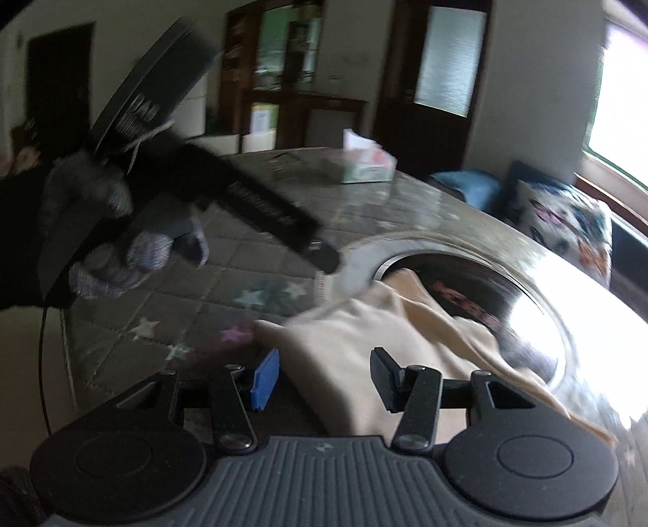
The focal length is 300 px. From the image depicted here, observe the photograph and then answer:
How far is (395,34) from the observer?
1.814 metres

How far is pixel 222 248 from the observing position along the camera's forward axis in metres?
0.319

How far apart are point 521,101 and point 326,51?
1.888 m

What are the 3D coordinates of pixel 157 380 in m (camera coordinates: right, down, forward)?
(-0.050, 0.030, 0.078)

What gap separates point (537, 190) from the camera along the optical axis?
1259 millimetres

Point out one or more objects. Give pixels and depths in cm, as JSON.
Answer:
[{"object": "cloth", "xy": [364, 324], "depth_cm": 22.7}]

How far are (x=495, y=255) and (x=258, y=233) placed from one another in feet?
1.129

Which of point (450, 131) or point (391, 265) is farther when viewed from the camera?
point (450, 131)

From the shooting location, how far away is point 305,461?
0.051 m

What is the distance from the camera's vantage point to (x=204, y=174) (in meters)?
0.135

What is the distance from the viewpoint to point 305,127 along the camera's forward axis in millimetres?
2817

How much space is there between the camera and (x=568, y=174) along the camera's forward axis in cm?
131.6

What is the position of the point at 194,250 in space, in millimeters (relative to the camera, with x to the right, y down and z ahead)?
(-87, -20, 188)

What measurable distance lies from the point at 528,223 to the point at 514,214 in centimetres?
13.2

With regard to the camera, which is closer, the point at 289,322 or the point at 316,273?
the point at 289,322

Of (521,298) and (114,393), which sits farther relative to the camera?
(521,298)

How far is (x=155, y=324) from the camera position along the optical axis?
0.715 ft

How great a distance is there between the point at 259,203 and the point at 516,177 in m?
1.885
